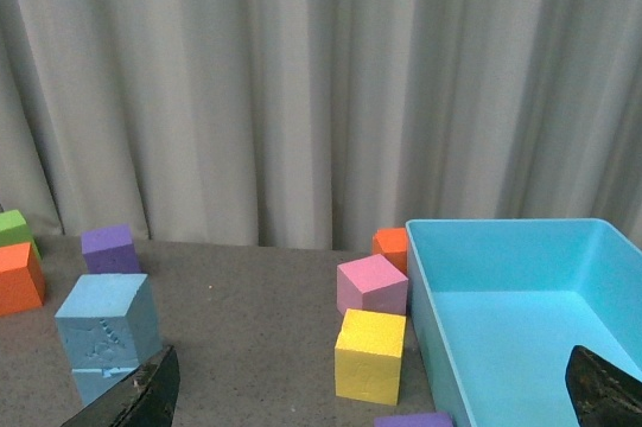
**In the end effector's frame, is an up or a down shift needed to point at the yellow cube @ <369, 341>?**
down

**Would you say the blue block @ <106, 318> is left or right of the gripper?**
left

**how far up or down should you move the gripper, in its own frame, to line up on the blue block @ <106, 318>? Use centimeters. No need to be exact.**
down 16

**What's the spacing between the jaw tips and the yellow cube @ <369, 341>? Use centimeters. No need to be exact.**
33

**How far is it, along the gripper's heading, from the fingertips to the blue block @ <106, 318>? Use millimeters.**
222

